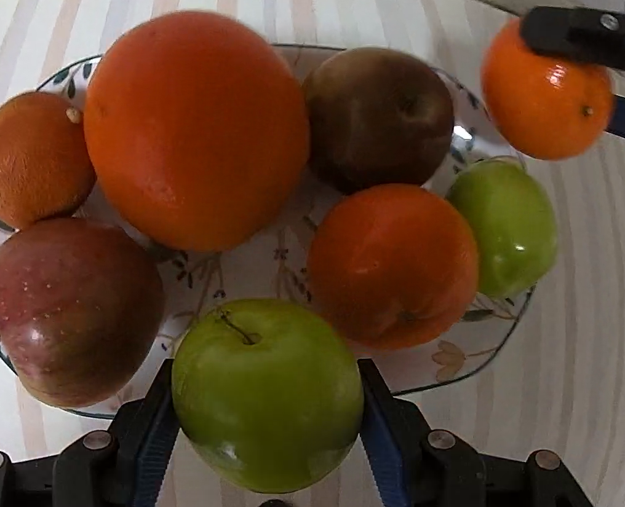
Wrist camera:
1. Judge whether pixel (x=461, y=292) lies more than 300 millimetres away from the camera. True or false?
false
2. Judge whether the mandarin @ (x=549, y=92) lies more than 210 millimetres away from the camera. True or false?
false
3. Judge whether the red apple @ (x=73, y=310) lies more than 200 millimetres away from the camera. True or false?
false
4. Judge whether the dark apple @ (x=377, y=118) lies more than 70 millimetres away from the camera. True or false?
true
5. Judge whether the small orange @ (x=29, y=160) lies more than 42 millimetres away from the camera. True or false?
true
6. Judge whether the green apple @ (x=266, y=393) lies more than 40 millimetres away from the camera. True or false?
true
